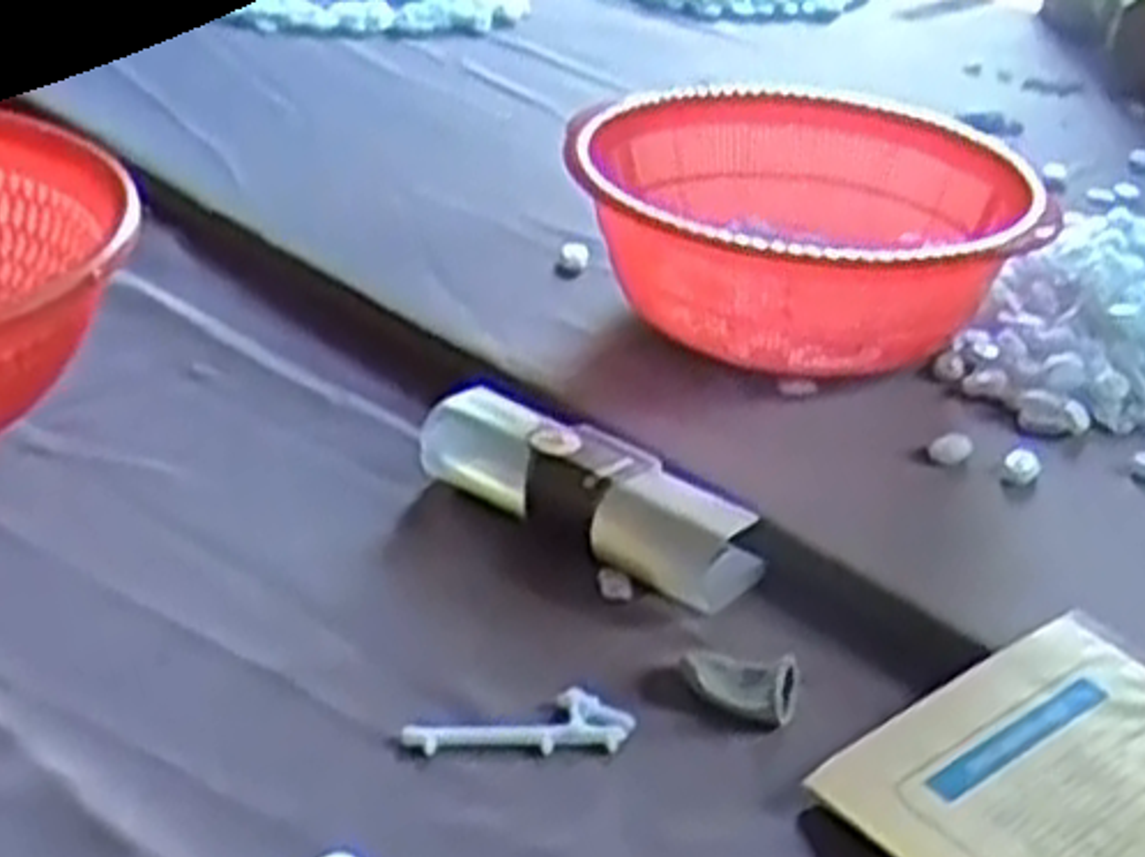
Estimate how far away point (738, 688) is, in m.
0.594
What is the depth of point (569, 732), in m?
0.576
